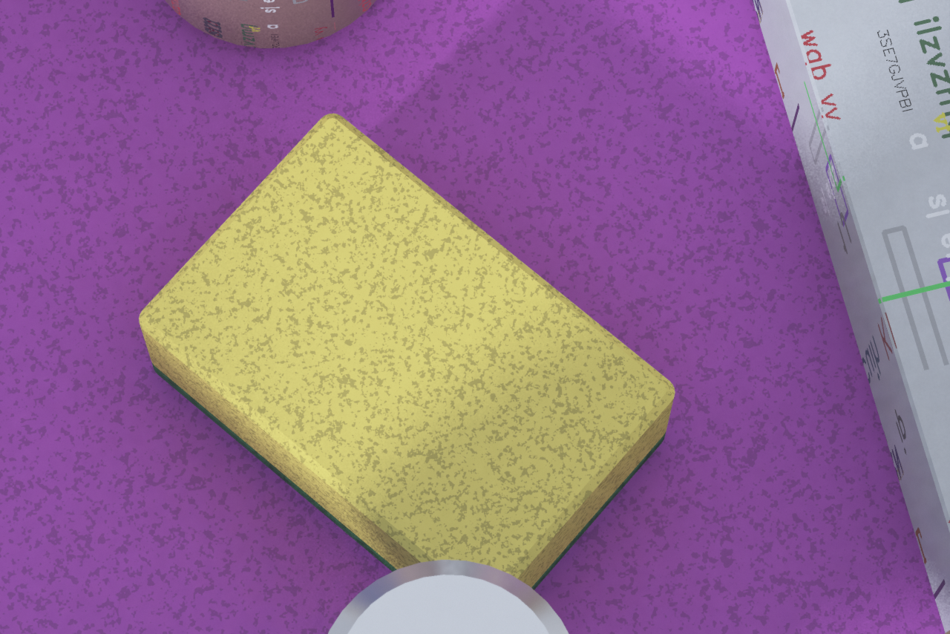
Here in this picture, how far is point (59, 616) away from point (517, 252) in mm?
144

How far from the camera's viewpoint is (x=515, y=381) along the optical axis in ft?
2.419

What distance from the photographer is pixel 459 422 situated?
73.4 cm

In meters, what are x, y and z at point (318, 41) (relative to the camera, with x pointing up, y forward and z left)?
(0.070, 0.806, 0.040)

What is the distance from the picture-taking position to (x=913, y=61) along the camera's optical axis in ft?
2.500

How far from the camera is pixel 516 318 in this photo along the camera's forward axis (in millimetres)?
742

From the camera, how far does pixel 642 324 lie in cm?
78.3

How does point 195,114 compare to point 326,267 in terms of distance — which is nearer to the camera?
point 326,267

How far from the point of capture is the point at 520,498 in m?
0.729

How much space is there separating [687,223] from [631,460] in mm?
73

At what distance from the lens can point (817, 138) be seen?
2.523ft

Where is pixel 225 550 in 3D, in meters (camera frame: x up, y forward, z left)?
(-0.056, 0.765, 0.060)

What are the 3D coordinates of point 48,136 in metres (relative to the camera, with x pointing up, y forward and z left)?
(0.045, 0.797, 0.107)

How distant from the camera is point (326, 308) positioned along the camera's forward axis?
743 mm

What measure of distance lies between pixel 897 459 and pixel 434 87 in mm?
150

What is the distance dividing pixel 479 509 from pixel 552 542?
19mm

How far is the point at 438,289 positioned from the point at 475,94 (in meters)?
0.076

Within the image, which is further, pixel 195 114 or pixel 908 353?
pixel 195 114

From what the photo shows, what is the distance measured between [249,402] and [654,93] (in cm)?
14.1

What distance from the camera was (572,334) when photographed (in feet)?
2.431
